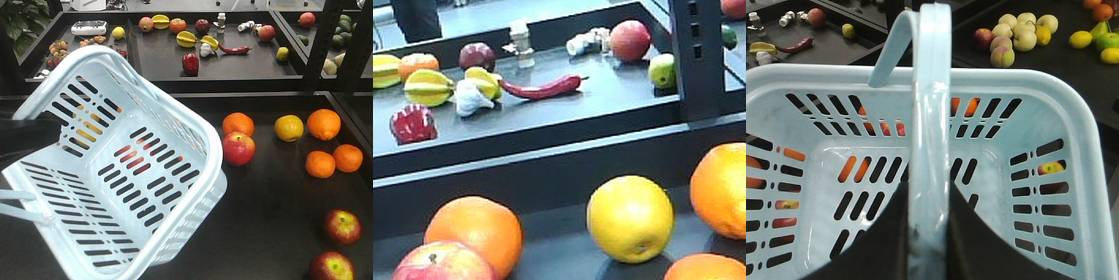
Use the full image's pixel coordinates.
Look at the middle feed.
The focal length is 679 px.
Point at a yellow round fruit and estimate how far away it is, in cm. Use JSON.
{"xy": [629, 219], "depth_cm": 64.5}
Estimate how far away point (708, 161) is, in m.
0.679
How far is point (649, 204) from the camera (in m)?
0.649
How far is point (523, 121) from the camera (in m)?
1.143
